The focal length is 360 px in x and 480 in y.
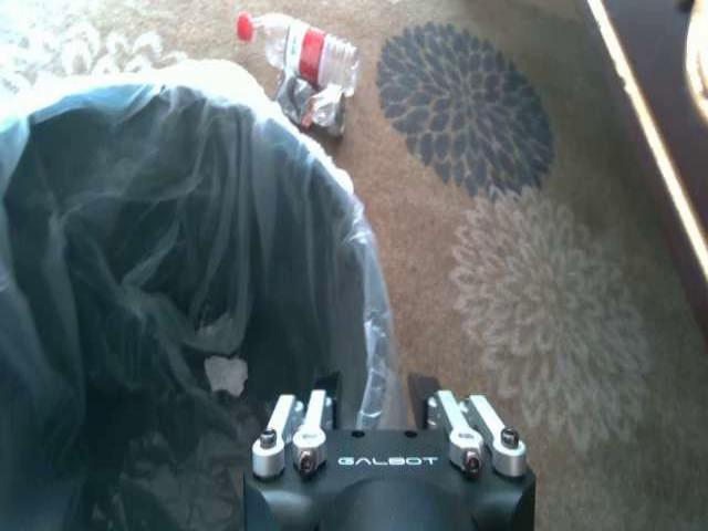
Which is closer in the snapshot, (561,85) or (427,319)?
(427,319)

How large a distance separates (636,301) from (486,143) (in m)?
0.316

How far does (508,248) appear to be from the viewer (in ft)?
1.875

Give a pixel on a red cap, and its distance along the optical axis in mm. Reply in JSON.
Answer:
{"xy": [245, 28], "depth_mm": 590}

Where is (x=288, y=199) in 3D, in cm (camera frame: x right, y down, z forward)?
(-4.7, -3.8, 24.8)

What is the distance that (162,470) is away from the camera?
0.334 metres

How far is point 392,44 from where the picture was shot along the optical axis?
719mm

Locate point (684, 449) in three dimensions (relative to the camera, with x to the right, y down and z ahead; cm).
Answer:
(45.1, 18.2, 49.5)

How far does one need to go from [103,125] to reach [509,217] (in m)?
0.560

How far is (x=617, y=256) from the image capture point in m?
0.620

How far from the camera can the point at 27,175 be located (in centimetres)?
19.5

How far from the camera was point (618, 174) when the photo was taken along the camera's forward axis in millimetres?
714

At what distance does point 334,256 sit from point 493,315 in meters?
0.350

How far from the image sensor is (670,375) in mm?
542

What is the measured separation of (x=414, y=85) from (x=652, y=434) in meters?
0.559

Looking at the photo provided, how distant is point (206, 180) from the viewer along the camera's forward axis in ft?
0.832

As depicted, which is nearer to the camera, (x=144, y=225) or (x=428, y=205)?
(x=144, y=225)

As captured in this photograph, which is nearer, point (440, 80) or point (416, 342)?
point (416, 342)
